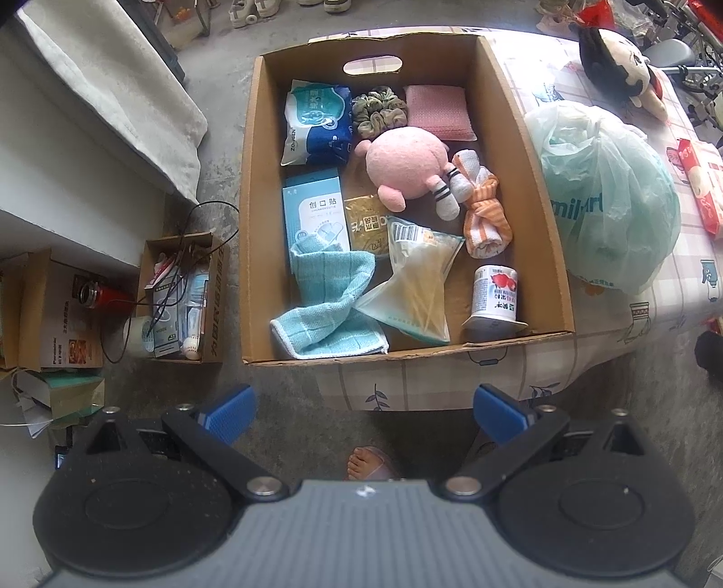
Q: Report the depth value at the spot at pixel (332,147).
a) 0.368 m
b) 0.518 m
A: a) 0.368 m
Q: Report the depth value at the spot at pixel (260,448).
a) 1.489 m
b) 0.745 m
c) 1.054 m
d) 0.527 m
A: b) 0.745 m
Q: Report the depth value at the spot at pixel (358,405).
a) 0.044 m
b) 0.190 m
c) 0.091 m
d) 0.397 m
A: d) 0.397 m
